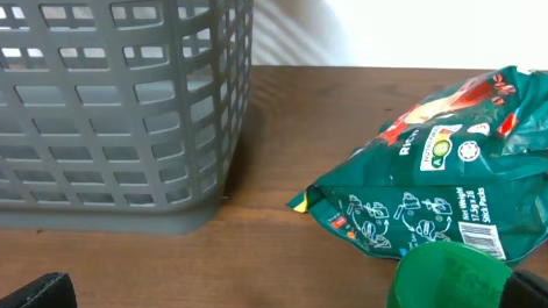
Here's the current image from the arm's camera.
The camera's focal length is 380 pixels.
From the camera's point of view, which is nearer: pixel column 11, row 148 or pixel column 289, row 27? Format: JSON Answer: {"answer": "pixel column 11, row 148"}
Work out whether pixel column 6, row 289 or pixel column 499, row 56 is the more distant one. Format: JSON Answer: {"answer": "pixel column 499, row 56"}
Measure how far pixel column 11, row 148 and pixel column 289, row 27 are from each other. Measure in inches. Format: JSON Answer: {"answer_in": 16.9}
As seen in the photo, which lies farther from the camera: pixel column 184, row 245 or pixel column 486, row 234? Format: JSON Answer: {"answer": "pixel column 184, row 245"}
